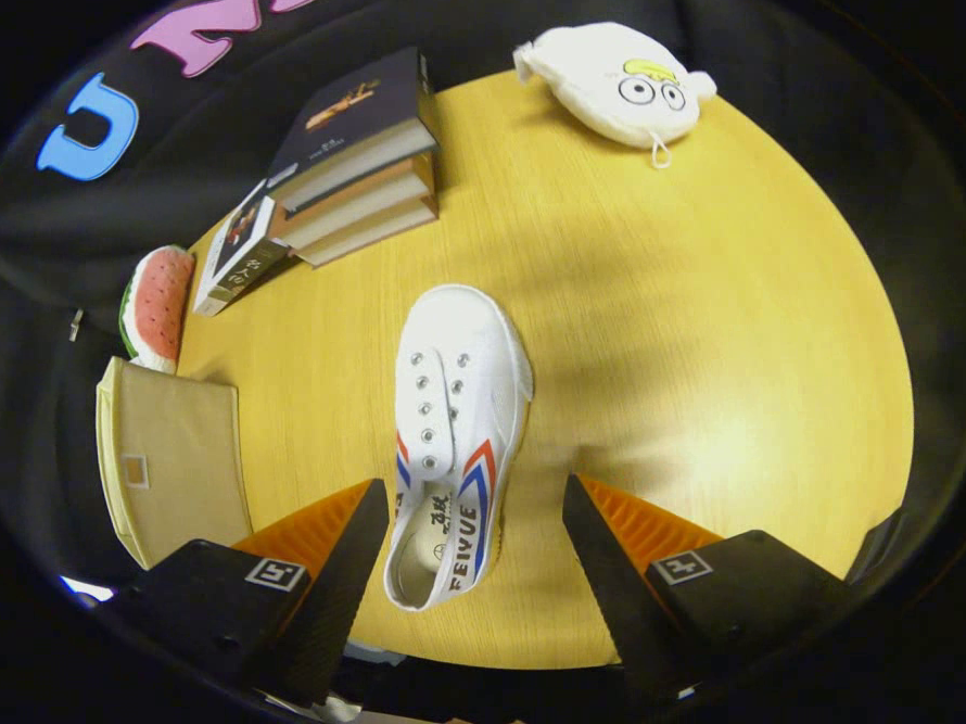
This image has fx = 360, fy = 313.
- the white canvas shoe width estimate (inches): 2.9
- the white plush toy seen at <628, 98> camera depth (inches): 7.9
